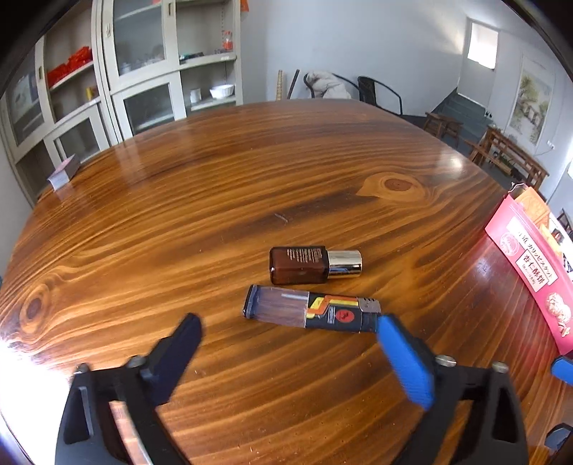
point 450,125 or point 162,155 nearer to camera Answer: point 162,155
point 232,381 or point 113,234 nearer to camera Answer: point 232,381
point 299,429 or point 443,118 nearer to camera Answer: point 299,429
What's the distance from my viewpoint to point 290,89 in cm? Round it. Number only. Answer: 139
What distance separates point 290,89 from point 443,118 in cm? Round it. Number only. Answer: 242
I need the actual distance from point 232,381 to point 113,234, not the on-screen one. Use cm. Round it. Number only. Answer: 19
